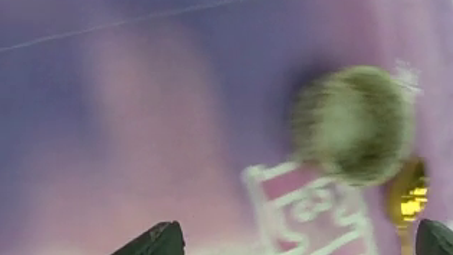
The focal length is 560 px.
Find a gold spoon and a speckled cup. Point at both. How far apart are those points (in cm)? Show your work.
Gold spoon: pixel (406, 199), depth ≈ 38.1 cm
Speckled cup: pixel (354, 113), depth ≈ 36.3 cm
Gap across the image ≈ 6.8 cm
Depth gap = 38.1 - 36.3 = 1.8 cm
Straight-line distance = √(gap across the image² + depth gap²) = √(6.8² + 1.8²) = 7.0 cm
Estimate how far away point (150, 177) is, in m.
0.297
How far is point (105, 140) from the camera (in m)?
0.284
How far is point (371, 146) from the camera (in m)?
0.355
